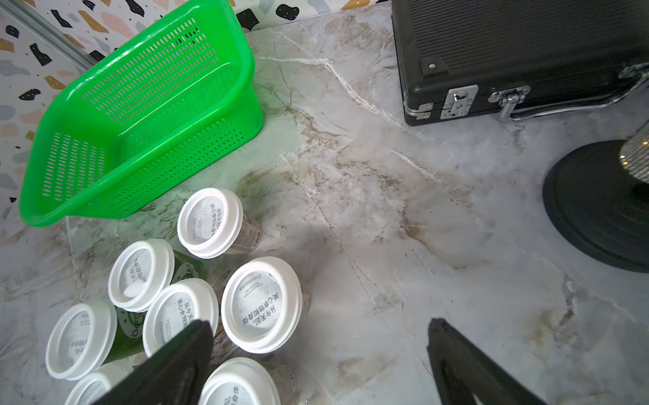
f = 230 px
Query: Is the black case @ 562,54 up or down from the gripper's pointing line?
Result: up
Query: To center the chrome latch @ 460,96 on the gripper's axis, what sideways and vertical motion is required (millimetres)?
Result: right 143 mm, then up 73 mm
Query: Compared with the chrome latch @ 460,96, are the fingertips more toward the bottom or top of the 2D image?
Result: bottom
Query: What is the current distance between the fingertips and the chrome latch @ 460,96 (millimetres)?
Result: 251 mm
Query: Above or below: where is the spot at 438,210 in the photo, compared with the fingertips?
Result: above
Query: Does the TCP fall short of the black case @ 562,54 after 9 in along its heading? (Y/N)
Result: N
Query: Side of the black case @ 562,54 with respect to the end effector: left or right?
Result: right
